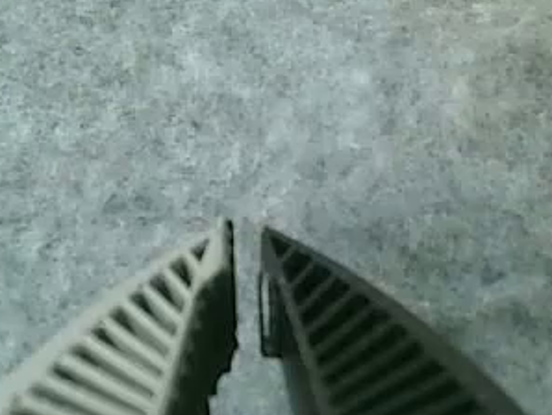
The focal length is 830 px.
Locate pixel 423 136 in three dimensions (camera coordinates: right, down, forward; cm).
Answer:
(3.1, -1.5, 17.1)

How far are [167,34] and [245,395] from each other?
0.255 feet

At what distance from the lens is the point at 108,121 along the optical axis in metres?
0.17

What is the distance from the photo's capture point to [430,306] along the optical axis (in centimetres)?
16.2

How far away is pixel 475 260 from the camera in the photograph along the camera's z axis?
0.536ft

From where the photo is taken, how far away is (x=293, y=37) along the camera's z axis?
179 millimetres

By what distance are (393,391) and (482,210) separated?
0.08 m

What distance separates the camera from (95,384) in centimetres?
10.0

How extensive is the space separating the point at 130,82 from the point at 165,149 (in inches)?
0.68

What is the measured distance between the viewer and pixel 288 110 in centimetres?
17.5

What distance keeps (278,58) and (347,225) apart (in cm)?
4.0

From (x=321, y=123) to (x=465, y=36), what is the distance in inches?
1.48

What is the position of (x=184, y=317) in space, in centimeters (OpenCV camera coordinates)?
(-1.2, 1.4, 10.9)

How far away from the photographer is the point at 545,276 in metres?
0.16

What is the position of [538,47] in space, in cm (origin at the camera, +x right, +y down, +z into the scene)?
(5.7, -3.4, 17.5)

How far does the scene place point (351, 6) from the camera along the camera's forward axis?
0.592 feet

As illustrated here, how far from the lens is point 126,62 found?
0.590 ft

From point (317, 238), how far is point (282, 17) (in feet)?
0.17
